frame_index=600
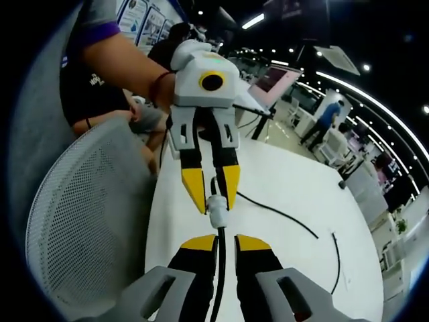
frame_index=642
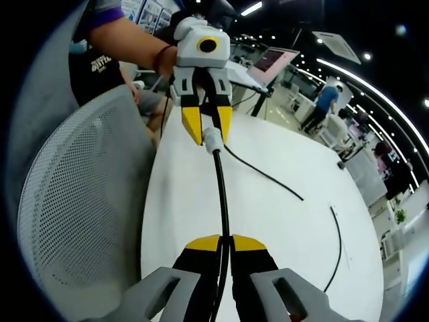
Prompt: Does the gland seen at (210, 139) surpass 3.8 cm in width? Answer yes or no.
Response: No.

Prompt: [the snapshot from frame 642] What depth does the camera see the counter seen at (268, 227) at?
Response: About 27.7 cm.

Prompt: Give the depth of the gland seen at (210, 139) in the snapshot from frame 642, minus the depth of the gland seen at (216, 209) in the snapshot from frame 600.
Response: 2.0 cm.

